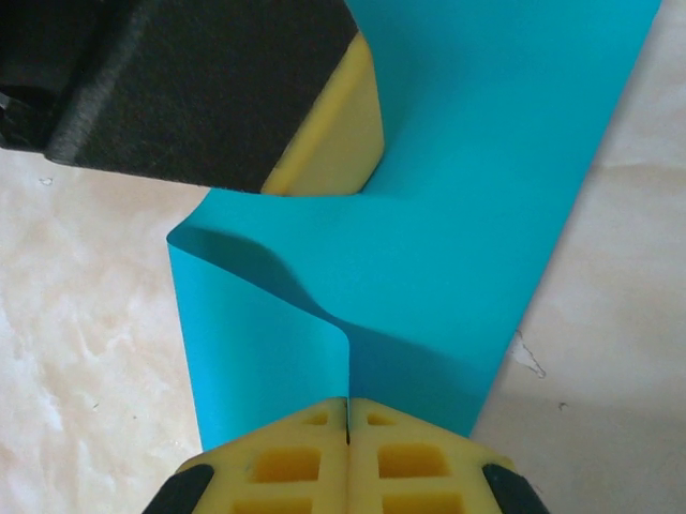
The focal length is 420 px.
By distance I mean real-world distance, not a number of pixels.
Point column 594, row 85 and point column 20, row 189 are 20.5 centimeters apart.
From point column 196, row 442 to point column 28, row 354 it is 7.9 centimeters.
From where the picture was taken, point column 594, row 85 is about 9.8 centimeters away.
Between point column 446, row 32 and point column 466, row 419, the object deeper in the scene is point column 446, row 32.
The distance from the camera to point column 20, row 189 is 17.1 centimeters.
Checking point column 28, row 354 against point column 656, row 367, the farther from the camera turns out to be point column 28, row 354.
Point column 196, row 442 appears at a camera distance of 11.5 centimeters.
